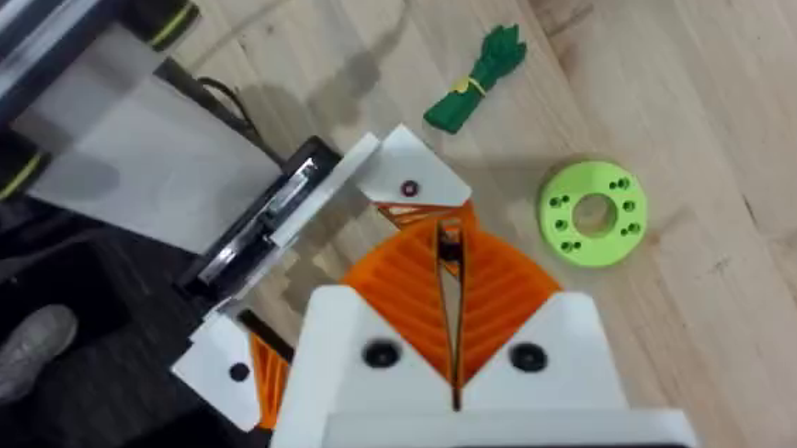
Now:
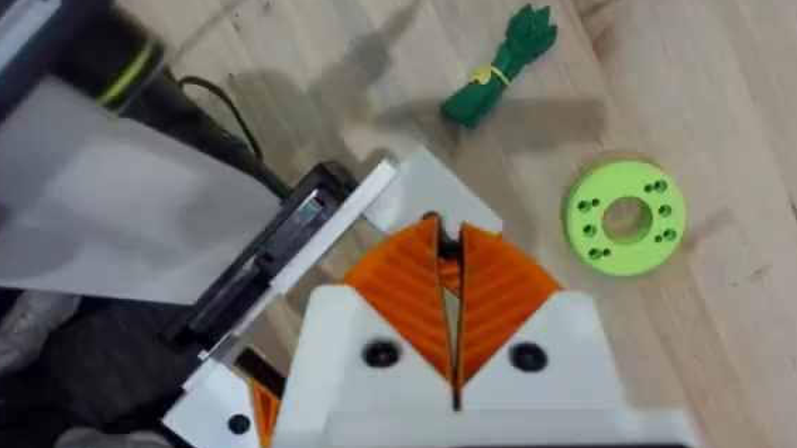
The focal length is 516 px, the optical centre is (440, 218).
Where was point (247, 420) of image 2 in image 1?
[247, 369]
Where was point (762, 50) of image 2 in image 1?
[708, 63]
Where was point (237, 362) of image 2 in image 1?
[240, 318]
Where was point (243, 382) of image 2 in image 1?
[244, 335]
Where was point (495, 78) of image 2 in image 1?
[473, 88]
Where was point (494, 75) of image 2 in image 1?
[471, 85]
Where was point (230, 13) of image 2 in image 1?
[238, 35]
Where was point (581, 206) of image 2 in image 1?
[553, 202]
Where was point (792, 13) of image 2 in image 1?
[732, 31]
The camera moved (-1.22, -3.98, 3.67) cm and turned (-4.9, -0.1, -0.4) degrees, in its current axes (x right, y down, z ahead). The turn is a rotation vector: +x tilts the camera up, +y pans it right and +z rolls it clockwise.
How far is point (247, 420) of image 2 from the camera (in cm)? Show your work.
Same point in image 1: (247, 369)
Lens distortion: small
Without the rotation = (247, 369) rotated by (4.9, 0.1, 0.4) degrees = (251, 321)
Shift in y = 321 − 420 = -99 px
Pixels from centre = 321 − 218 = 103 px
Depth = (focal length × move down − pixels from centre × move ahead) / shift = (516 × (-3.98) − 103 × 3.67) / (-99) = (-2053.68 − 378.01) / (-99) = -2431.69 / (-99) = 24.6 cm
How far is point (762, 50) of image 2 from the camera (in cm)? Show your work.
Same point in image 1: (708, 63)
Lens distortion: small
Without the rotation = (708, 63) rotated by (4.9, 0.1, 0.4) degrees = (718, 15)
Shift in x = 718 − 762 = -44 px
Pixels from centre = 718 − 440 = 278 px
Depth = (focal length × move right − pixels from centre × move ahead) / shift = (516 × (-1.22) − 278 × 3.67) / (-44) = (-629.52 − 1020.26) / (-44) = -1649.78 / (-44) = 37.5 cm
